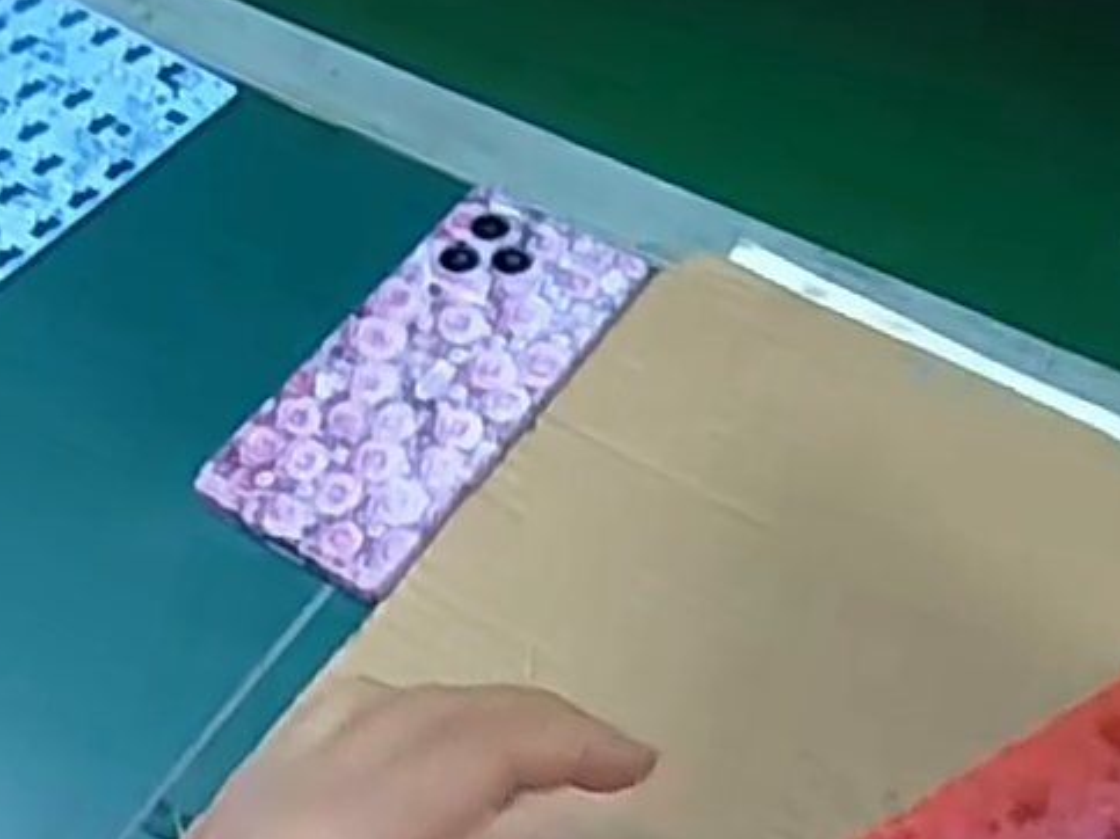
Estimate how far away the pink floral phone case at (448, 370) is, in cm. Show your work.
Endpoints: (551, 217), (278, 546)
Physical span ~ 14.3 cm
Span in pixels = sqrt((551 - 278)**2 + (546 - 217)**2) = 428 px
Focal length ~ 1510 px
Distance from the camera = focal length * physical span / span in pixels = 1510 * 14.3 / 428 = 50.5 cm
